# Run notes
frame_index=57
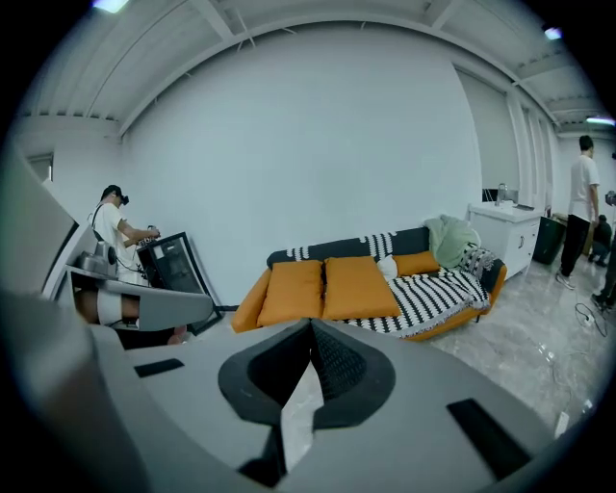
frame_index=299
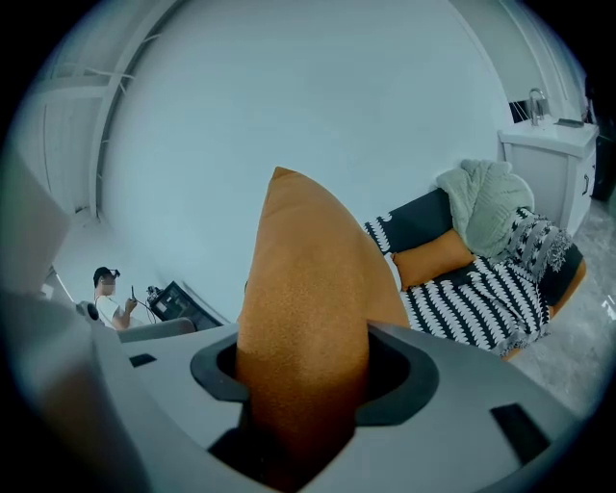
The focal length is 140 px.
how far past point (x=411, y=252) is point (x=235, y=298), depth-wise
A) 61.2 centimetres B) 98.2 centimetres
A) 61.2 centimetres

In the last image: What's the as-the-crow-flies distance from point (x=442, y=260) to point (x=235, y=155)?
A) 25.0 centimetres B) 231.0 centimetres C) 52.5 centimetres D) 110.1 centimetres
D) 110.1 centimetres

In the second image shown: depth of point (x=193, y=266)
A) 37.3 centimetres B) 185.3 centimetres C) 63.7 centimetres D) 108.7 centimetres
D) 108.7 centimetres

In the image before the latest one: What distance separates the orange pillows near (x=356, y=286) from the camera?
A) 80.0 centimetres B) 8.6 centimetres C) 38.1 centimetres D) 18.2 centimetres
A) 80.0 centimetres

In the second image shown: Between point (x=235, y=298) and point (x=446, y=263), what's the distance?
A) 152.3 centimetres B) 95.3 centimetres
A) 152.3 centimetres

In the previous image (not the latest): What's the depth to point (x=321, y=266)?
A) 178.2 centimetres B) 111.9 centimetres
B) 111.9 centimetres

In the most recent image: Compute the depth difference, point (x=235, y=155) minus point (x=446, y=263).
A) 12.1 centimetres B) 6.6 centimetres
A) 12.1 centimetres

